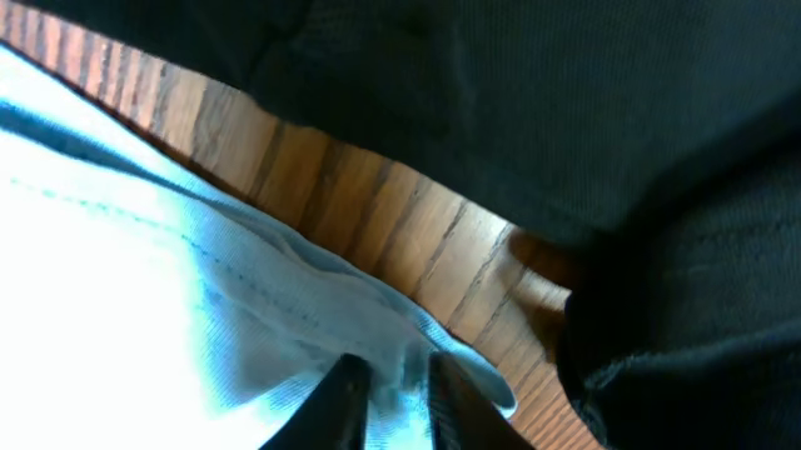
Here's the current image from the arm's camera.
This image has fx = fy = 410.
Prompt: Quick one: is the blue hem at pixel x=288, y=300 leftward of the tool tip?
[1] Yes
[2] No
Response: [1] Yes

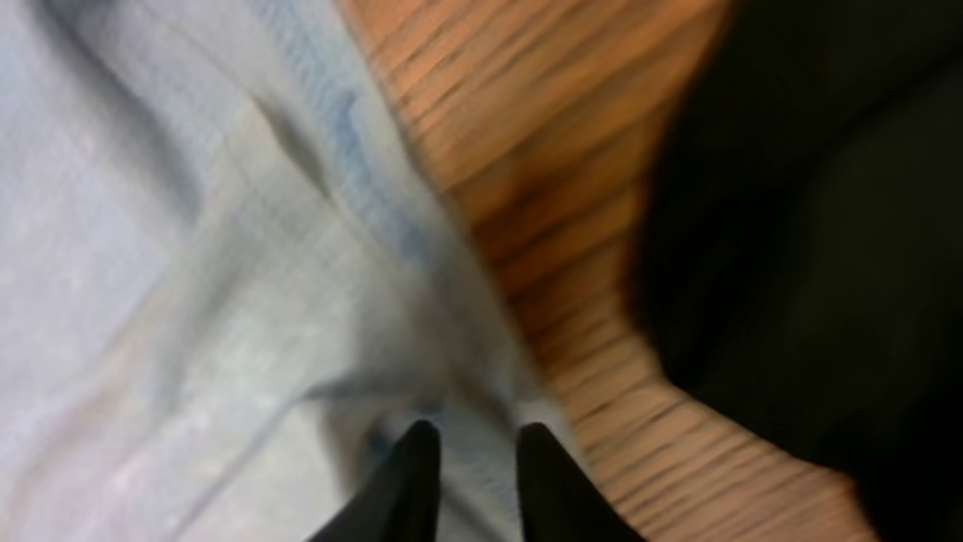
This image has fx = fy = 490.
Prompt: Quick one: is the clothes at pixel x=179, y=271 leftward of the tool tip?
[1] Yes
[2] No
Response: [1] Yes

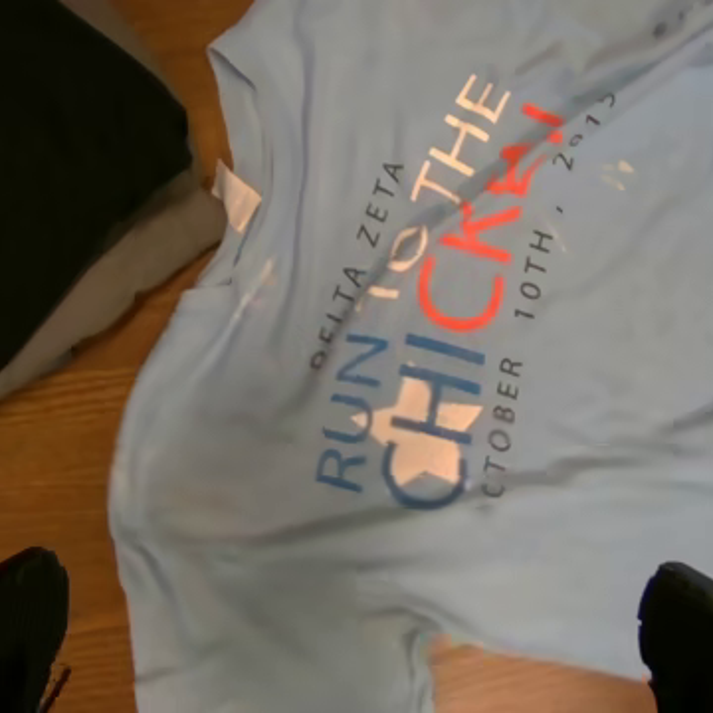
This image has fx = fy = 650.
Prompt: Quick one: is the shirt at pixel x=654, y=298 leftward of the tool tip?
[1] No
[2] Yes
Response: [1] No

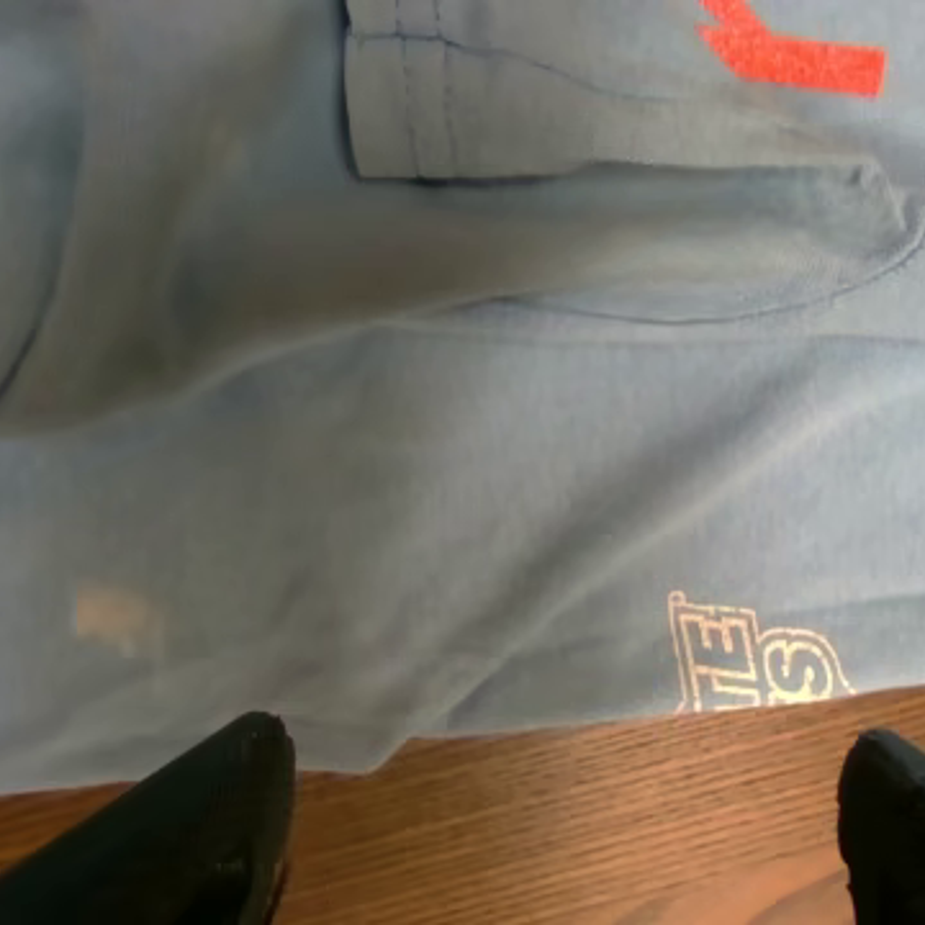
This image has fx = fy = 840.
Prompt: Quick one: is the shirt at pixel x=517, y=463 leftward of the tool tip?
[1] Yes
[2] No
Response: [1] Yes

